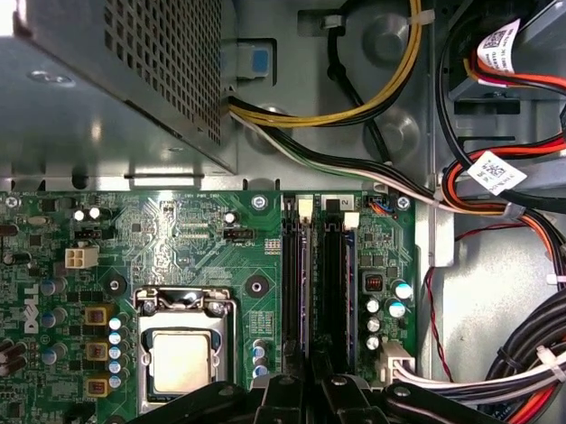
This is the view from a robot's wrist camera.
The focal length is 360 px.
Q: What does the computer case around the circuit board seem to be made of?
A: It seems to be made of grey sheet metal.
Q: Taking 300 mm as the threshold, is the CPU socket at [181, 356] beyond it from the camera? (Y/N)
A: N
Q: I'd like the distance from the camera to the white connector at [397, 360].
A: 156 mm
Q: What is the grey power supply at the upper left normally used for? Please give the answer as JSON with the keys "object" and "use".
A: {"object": "power supply", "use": "providing electrical power to the parts of a computer"}
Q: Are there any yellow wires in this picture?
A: Yes, a bundle of yellow wires curves across the upper part of the picture.
